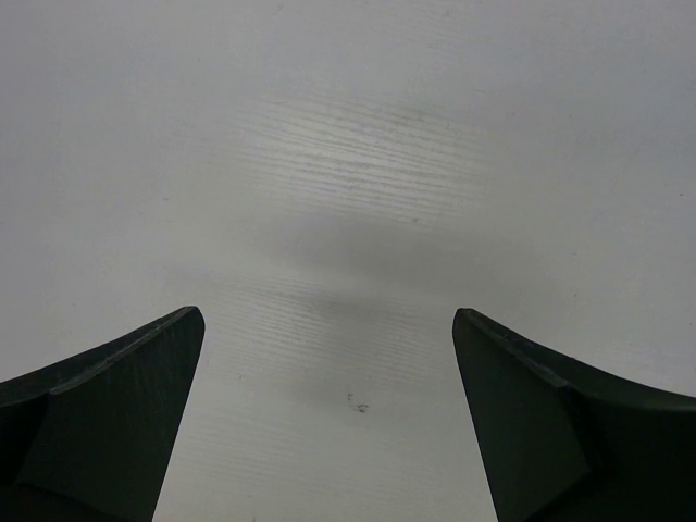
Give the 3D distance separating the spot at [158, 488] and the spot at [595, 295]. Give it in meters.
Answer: 0.261m
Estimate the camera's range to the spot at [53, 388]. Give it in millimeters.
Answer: 78mm
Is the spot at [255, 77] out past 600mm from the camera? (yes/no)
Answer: no
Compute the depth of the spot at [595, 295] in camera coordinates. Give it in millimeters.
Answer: 265mm
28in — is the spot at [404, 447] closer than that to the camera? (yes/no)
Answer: yes
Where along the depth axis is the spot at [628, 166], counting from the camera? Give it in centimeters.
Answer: 25.4cm
